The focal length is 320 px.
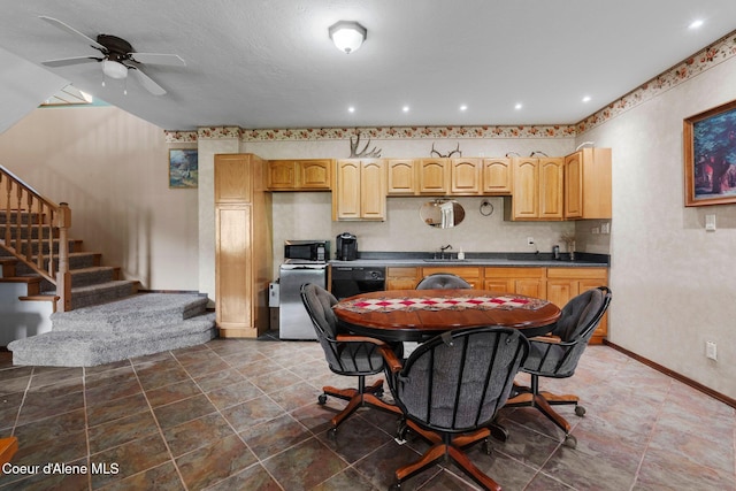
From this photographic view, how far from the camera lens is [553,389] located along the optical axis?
2.72m

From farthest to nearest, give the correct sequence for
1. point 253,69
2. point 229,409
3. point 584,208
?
point 584,208
point 253,69
point 229,409

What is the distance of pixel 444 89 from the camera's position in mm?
3434

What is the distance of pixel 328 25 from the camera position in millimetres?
2393

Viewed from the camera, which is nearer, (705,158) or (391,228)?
(705,158)

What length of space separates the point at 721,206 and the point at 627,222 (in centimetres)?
96

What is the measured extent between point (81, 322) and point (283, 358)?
239 cm

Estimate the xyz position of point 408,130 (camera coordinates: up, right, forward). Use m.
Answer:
(1.66, 0.59, 4.63)

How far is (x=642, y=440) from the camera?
2039 mm

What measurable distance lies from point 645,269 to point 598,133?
181 cm

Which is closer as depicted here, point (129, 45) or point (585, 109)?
point (129, 45)

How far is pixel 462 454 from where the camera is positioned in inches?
67.9

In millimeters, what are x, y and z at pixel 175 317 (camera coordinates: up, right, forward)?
(-906, -2410, 4004)

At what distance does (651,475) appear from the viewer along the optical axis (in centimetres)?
175

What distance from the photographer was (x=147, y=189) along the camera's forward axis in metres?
5.05

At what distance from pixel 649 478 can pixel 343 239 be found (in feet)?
11.7

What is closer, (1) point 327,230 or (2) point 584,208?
(2) point 584,208

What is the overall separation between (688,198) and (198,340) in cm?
524

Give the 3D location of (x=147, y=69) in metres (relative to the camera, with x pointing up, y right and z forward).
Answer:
(1.66, -2.07, 3.01)

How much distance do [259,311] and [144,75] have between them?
284 centimetres

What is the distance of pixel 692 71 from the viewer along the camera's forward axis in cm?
280

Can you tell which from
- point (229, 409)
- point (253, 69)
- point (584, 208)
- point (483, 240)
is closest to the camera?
point (229, 409)

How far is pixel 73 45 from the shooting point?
267cm
